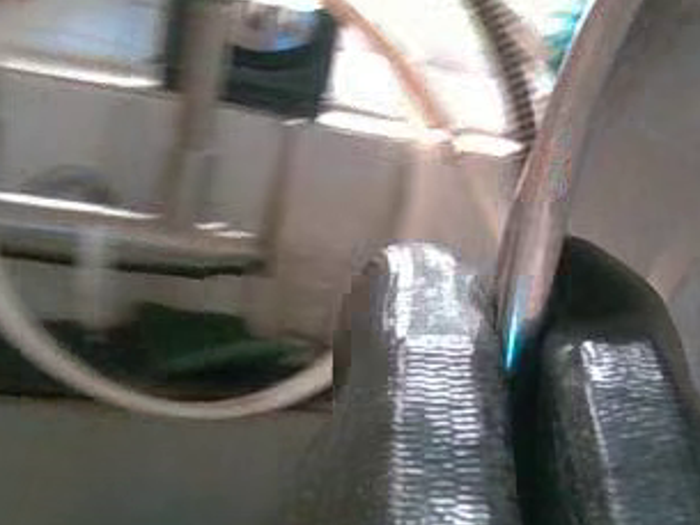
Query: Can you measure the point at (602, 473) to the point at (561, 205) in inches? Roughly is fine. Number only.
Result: 1
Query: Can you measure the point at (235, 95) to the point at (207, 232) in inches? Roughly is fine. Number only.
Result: 3
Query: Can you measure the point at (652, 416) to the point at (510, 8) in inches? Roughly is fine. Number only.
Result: 12
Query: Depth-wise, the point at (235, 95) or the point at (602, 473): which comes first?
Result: point at (602, 473)
